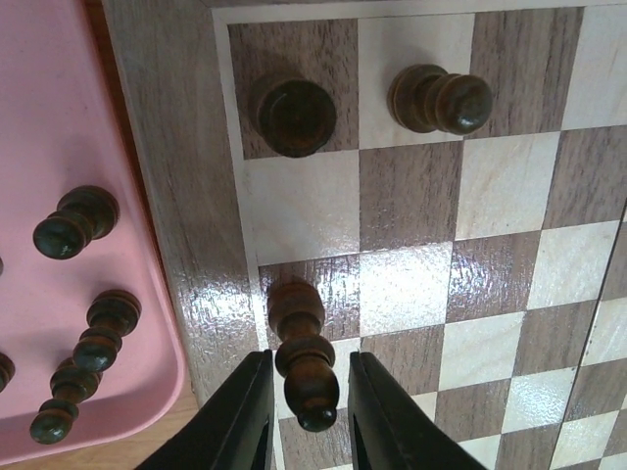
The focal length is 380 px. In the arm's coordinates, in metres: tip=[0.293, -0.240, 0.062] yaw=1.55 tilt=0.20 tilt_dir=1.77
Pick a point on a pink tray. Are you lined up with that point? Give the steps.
Pink tray: at (60, 136)
Spot straight below the gripper: (312, 374)
Gap right in the image: about -0.063 m
Gap up in the image: about 0.054 m
Image right, in the arm's axes = (cos(yaw), sin(yaw)) = (cos(1.55), sin(1.55)) = (0.021, 1.000)
Image up, in the arm's axes = (-sin(yaw), cos(yaw)) = (-1.000, 0.021)
Move = gap right * image right + gap up * image up = -0.063 * (0.021, 1.000) + 0.054 * (-1.000, 0.021) = (-0.055, -0.062) m
Goal = tip + move = (0.293, -0.240) + (-0.055, -0.062) = (0.238, -0.302) m
Length of the move = sqrt((-0.055)^2 + (-0.062)^2) = 0.083 m
Lined up (within 0.02 m)? 0.083 >= 0.02, so no
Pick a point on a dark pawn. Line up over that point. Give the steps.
Dark pawn: at (85, 215)
Spot straight below the gripper: (312, 374)
Gap right in the image: about -0.057 m
Gap up in the image: about 0.034 m
Image right, in the arm's axes = (cos(yaw), sin(yaw)) = (cos(1.55), sin(1.55)) = (0.021, 1.000)
Image up, in the arm's axes = (-sin(yaw), cos(yaw)) = (-1.000, 0.021)
Move = gap right * image right + gap up * image up = -0.057 * (0.021, 1.000) + 0.034 * (-1.000, 0.021) = (-0.035, -0.056) m
Goal = tip + move = (0.293, -0.240) + (-0.035, -0.056) = (0.258, -0.296) m
Length of the move = sqrt((-0.035)^2 + (-0.056)^2) = 0.066 m
Lined up before moving (within 0.02 m)? 0.066 >= 0.02, so no
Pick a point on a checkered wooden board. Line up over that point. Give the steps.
Checkered wooden board: at (454, 254)
Spot straight below the gripper: (312, 374)
Gap right in the image: about 0.049 m
Gap up in the image: about 0.018 m
Image right, in the arm's axes = (cos(yaw), sin(yaw)) = (cos(1.55), sin(1.55)) = (0.021, 1.000)
Image up, in the arm's axes = (-sin(yaw), cos(yaw)) = (-1.000, 0.021)
Move = gap right * image right + gap up * image up = 0.049 * (0.021, 1.000) + 0.018 * (-1.000, 0.021) = (-0.017, 0.049) m
Goal = tip + move = (0.293, -0.240) + (-0.017, 0.049) = (0.276, -0.191) m
Length of the move = sqrt((-0.017)^2 + 0.049^2) = 0.052 m
Lined up before moving (within 0.02 m)? 0.052 >= 0.02, so no
